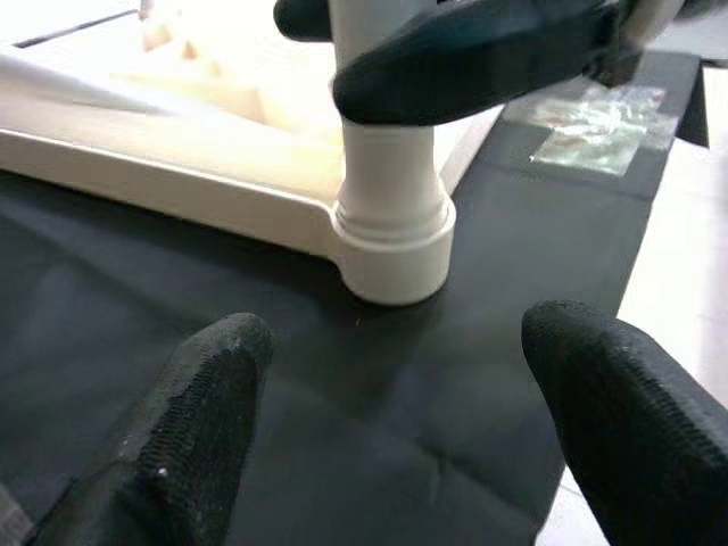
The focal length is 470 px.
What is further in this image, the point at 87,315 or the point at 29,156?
the point at 29,156

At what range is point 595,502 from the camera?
7.5 centimetres

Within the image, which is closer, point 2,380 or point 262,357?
point 262,357

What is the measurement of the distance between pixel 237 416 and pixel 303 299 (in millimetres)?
136

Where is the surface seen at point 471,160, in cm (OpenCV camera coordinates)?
(7.0, -7.7, 30.8)

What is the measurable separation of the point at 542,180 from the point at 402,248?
14.6 cm

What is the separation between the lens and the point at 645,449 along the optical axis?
6.3cm

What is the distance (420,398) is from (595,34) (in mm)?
126

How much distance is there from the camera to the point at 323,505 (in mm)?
143

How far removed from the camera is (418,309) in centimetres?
20.6

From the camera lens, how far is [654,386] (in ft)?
0.207

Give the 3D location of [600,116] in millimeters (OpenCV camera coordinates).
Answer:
(178, -121, 348)

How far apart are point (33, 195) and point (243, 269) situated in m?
0.176

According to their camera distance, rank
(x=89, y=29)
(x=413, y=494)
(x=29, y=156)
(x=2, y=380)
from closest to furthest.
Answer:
(x=413, y=494)
(x=2, y=380)
(x=29, y=156)
(x=89, y=29)

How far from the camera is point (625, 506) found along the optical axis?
68mm

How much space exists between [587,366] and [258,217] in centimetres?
19.2

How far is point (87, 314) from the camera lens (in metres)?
0.212

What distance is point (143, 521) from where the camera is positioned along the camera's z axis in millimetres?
54

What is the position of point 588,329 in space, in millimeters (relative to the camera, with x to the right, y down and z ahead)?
(38, 9, 79)

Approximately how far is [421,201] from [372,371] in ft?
0.226

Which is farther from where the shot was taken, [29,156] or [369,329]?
[29,156]

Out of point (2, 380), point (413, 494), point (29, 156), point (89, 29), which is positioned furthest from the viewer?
point (89, 29)

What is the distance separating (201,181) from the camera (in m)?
0.240
